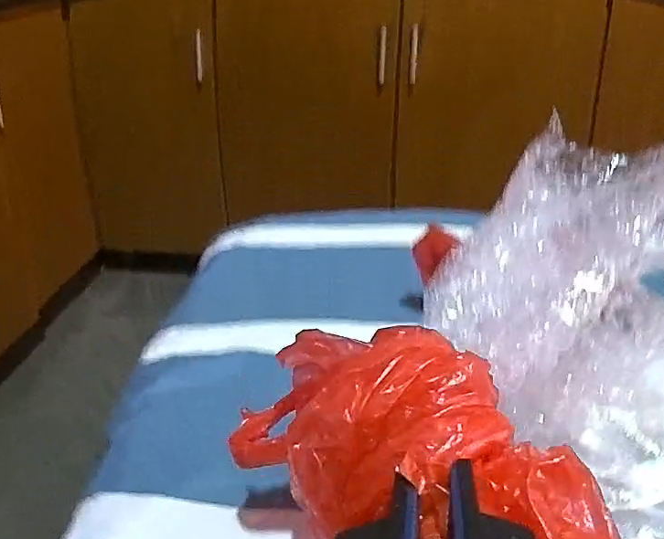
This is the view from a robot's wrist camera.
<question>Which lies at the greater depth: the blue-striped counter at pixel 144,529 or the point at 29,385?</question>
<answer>The point at 29,385</answer>
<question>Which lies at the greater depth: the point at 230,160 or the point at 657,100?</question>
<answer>The point at 230,160</answer>
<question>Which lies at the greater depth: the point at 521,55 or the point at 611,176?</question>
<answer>The point at 521,55</answer>
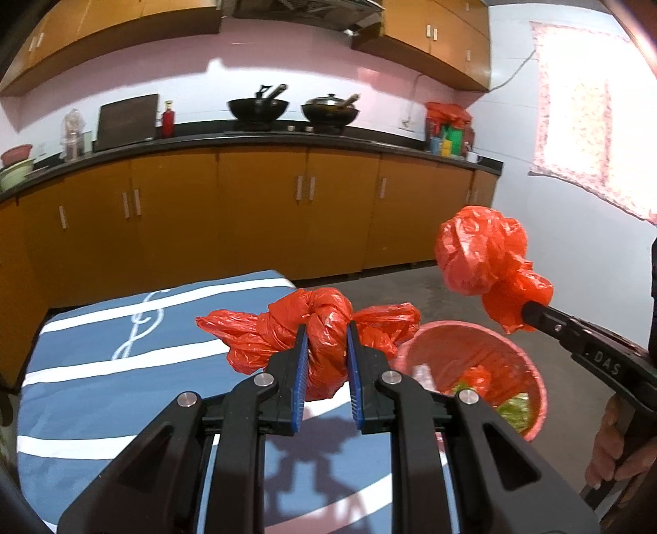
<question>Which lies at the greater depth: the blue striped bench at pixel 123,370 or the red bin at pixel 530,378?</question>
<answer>The red bin</answer>
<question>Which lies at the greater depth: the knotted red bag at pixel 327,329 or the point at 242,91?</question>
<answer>The point at 242,91</answer>
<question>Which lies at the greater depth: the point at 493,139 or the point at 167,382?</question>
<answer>The point at 493,139</answer>
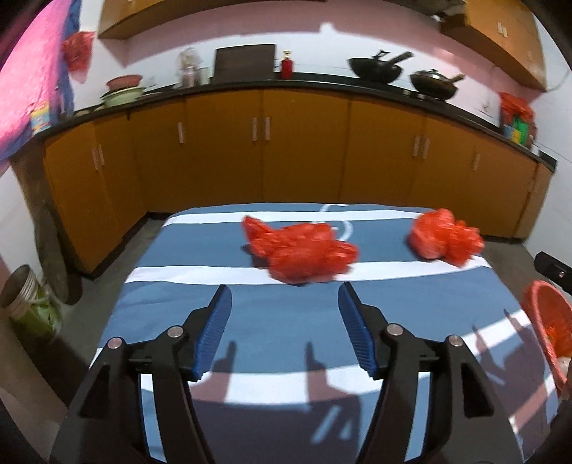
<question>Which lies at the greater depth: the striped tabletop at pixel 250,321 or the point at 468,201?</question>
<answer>The point at 468,201</answer>
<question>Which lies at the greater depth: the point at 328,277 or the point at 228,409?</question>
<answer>The point at 328,277</answer>
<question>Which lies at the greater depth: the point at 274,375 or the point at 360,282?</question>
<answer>The point at 360,282</answer>
